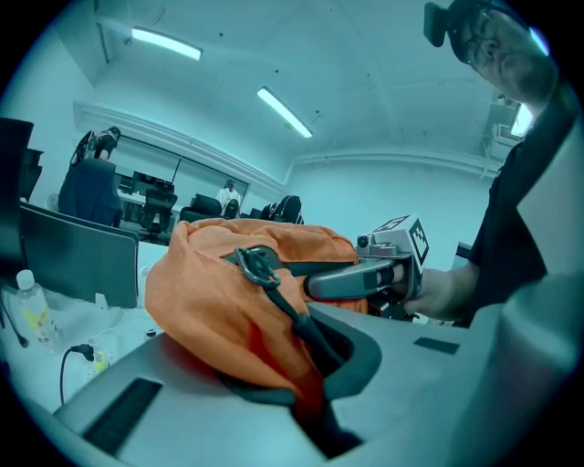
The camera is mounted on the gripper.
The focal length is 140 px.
(1) I want to know how far the surface at (x=263, y=166) is from the surface at (x=375, y=159).
Solution: 2.37 m
(2) Is the surface at (x=408, y=203) nearer than 1 m to the camera or not? Yes or no?
Solution: No
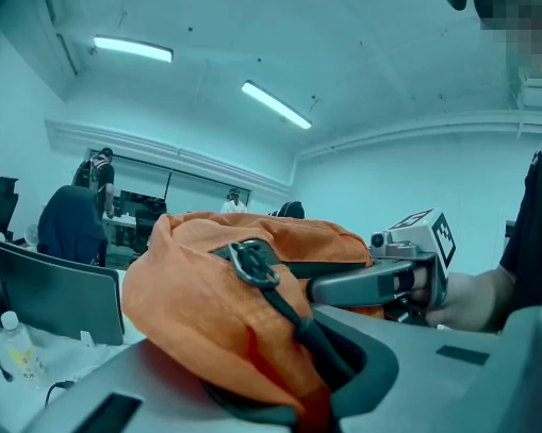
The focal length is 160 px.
(3) I want to know how far the surface at (x=171, y=196) is from the surface at (x=407, y=150).
Solution: 4.16 m
(4) Is the surface at (x=407, y=150) nearer than 3 m to the camera or not? Yes or no?
Solution: Yes
